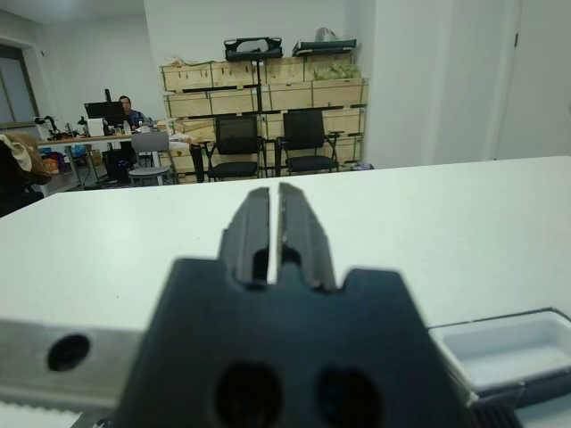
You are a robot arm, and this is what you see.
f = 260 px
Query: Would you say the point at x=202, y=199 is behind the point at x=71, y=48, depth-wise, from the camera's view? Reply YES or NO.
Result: NO.
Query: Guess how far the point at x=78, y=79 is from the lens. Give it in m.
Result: 3.93
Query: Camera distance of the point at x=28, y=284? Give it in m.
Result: 0.30
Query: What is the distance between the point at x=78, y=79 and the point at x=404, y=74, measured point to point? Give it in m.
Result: 4.46
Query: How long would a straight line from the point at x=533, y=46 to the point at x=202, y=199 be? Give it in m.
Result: 2.41
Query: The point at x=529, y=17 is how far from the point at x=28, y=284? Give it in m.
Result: 2.77
